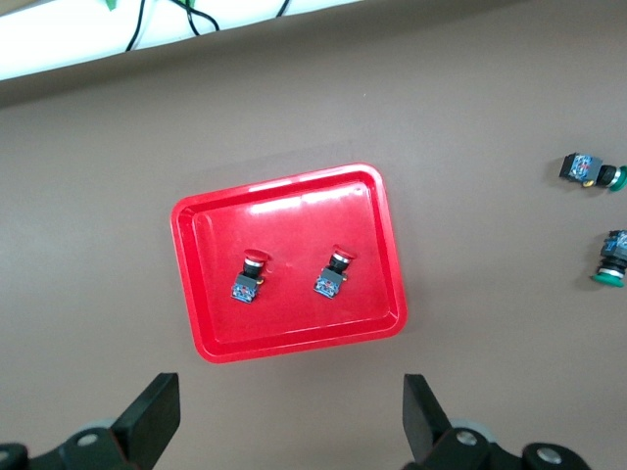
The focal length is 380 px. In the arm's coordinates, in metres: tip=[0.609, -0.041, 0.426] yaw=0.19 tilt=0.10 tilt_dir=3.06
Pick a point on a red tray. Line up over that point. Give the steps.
Red tray: at (294, 211)
Spot straight below the gripper: (335, 264)
Offset right in the picture ≈ -0.065 m
Offset up in the picture ≈ 0.079 m
Picture right, in the arm's axes = (cos(yaw), sin(yaw)) = (cos(0.19), sin(0.19)) = (0.982, 0.189)
Picture up, in the arm's axes = (-sin(yaw), cos(yaw)) = (-0.189, 0.982)
Move = offset right × picture right + offset up × picture up = -0.065 × (0.982, 0.189) + 0.079 × (-0.189, 0.982) = (-0.079, 0.065) m
New position = tip + move = (0.609, -0.041) + (-0.079, 0.065) = (0.530, 0.024) m
Distance to move = √((-0.079)² + 0.065²) = 0.102 m
Lined up already (within 0.02 m)? 0.102 ≥ 0.02, so no
